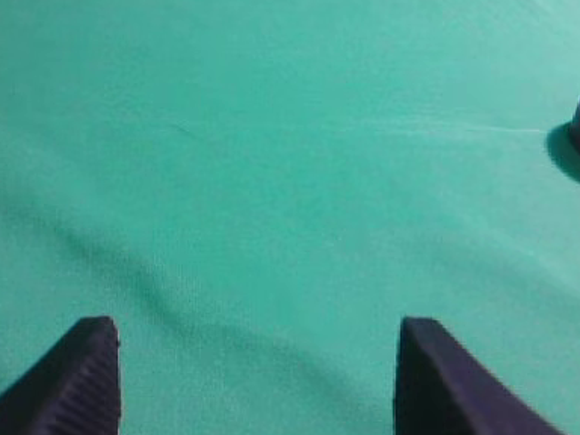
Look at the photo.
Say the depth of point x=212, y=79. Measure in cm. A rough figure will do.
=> 36
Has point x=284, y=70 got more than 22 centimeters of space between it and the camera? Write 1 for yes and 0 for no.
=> 1
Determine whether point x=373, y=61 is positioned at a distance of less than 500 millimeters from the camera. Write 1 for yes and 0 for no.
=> 1
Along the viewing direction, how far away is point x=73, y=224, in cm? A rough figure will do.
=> 28
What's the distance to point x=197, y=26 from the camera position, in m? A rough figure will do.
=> 0.40
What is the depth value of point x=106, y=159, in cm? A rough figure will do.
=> 31
